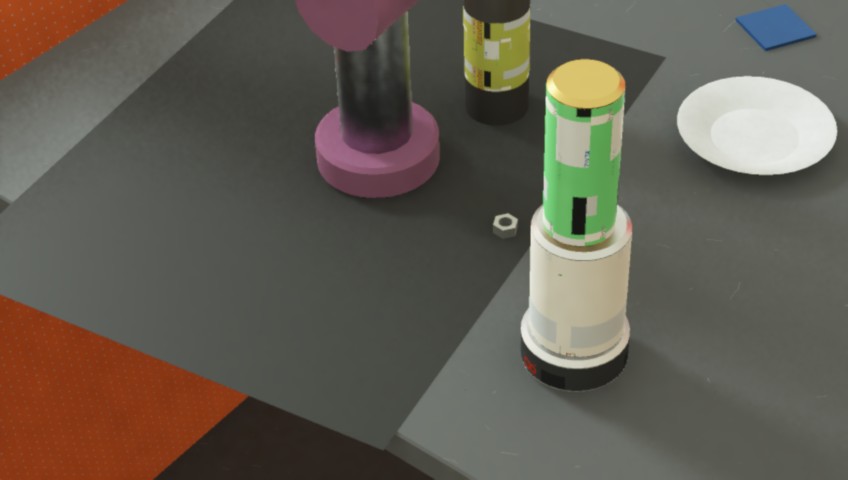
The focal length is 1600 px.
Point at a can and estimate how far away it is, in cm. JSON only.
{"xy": [579, 290], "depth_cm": 117.3}
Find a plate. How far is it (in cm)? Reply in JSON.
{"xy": [757, 125], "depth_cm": 147.8}
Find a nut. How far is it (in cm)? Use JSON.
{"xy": [505, 222], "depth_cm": 139.0}
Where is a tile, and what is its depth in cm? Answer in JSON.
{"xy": [775, 27], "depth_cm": 159.1}
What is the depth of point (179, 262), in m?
1.371
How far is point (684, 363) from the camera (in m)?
1.267
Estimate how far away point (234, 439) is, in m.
2.427
